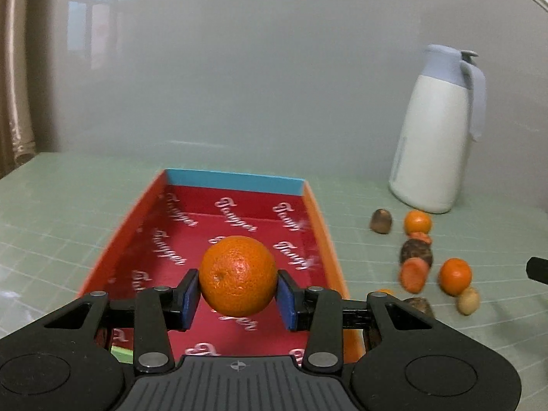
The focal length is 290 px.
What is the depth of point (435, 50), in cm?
31.5
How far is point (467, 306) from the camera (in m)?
0.207
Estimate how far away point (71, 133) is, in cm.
57.6
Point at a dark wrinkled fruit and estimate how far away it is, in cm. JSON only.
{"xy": [413, 247], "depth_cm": 27.7}
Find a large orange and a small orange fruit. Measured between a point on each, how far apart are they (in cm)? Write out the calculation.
Large orange: pixel (237, 275), depth: about 12.6 cm
Small orange fruit: pixel (456, 273), depth: about 22.9 cm
Offset across the image: about 22.8 cm
Depth offset = 22.9 - 12.6 = 10.3 cm
Straight-line distance = sqrt(offset across the image^2 + depth offset^2) = sqrt(22.8^2 + 10.3^2) = 25.0 cm
